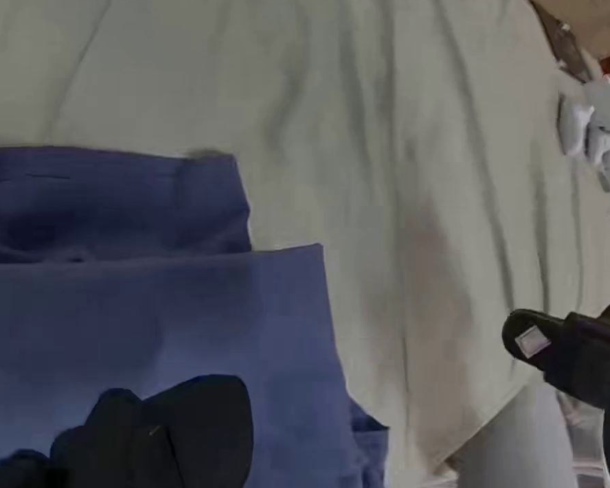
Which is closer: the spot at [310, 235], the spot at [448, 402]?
spot at [310, 235]
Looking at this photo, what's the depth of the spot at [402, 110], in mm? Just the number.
296
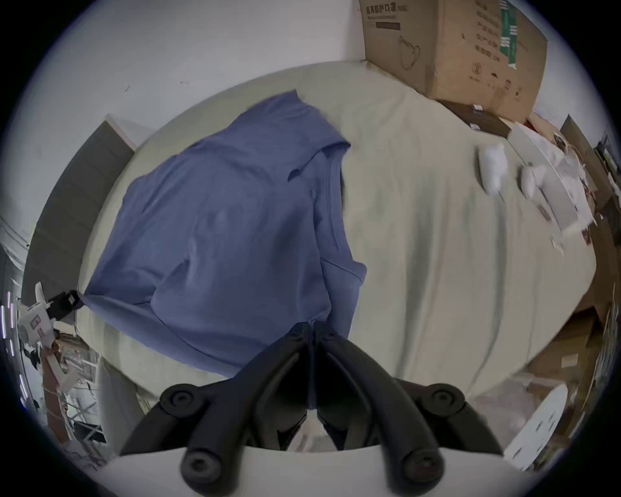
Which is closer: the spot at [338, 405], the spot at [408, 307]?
spot at [338, 405]
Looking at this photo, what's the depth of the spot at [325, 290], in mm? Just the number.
174
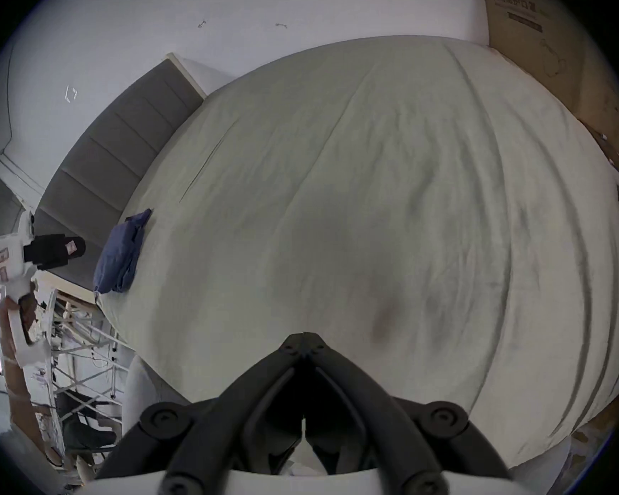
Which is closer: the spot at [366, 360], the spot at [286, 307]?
spot at [366, 360]
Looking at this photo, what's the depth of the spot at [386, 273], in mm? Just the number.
157
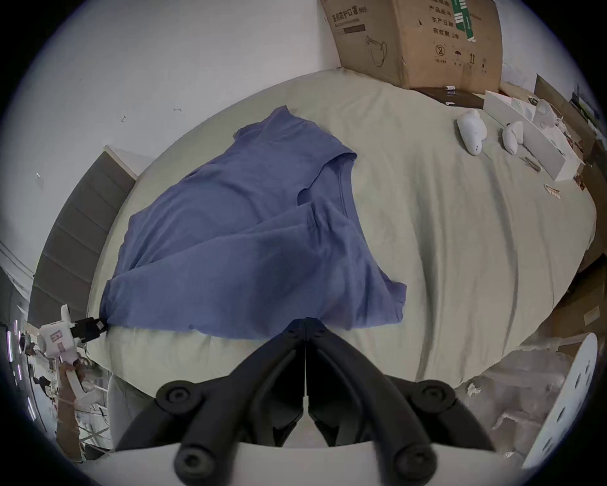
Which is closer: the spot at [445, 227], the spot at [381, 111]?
spot at [445, 227]
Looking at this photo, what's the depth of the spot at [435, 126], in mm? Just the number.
240
